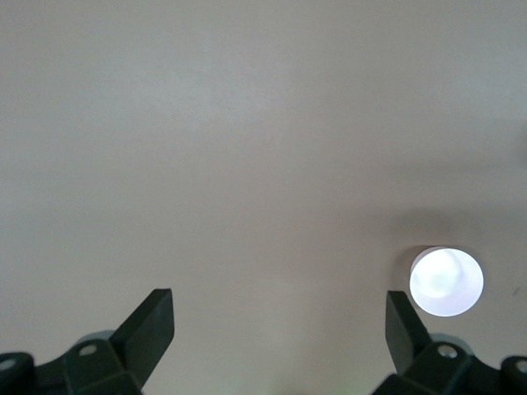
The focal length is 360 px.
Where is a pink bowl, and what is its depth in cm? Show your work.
Pixel: (448, 280)
Edges: (409, 282), (484, 282)
Span in the image = 484 − 409 = 75 px
Actual span ≈ 11.9 cm
Depth = focal length × actual span ÷ span in the image = 360 × 11.9 ÷ 75 = 57.1 cm
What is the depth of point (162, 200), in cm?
63.5
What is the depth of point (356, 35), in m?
0.579
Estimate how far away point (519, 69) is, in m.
0.573
